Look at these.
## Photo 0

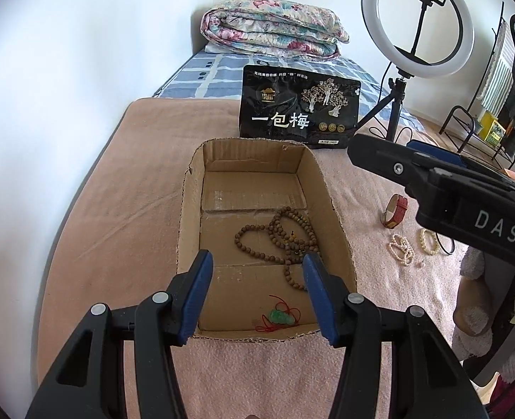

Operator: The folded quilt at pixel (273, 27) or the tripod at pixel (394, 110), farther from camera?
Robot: folded quilt
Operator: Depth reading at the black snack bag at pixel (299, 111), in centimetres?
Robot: 37.8
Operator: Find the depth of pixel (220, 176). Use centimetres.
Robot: 34.2
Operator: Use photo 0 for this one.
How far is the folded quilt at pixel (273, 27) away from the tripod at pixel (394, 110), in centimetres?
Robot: 82.0
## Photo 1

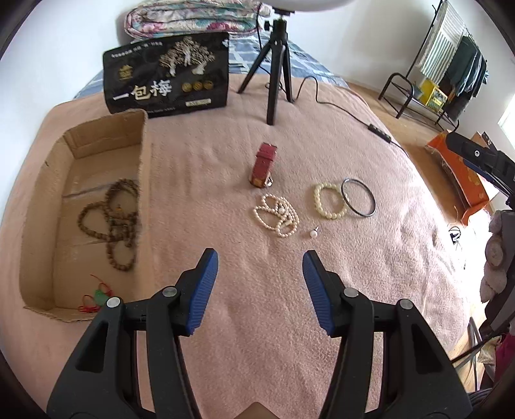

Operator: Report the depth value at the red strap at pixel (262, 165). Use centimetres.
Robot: 22.7
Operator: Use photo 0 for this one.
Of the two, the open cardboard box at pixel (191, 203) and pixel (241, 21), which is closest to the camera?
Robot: open cardboard box at pixel (191, 203)
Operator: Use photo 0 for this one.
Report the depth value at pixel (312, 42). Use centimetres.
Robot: 84.9
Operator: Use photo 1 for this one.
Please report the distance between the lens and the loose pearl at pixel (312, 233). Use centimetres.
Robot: 23.5
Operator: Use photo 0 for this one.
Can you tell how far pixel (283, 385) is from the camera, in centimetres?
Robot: 18.4
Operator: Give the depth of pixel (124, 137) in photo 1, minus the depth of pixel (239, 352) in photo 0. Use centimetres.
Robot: 4.0
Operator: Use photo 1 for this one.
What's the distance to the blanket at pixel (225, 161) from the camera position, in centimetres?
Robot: 28.0
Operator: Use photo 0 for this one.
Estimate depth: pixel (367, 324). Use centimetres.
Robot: 6.0
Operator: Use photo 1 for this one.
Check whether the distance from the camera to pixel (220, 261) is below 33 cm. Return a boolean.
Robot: True
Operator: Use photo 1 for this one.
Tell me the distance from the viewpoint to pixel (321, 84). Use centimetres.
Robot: 50.7
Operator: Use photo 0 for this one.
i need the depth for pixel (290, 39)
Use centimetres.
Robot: 83.4
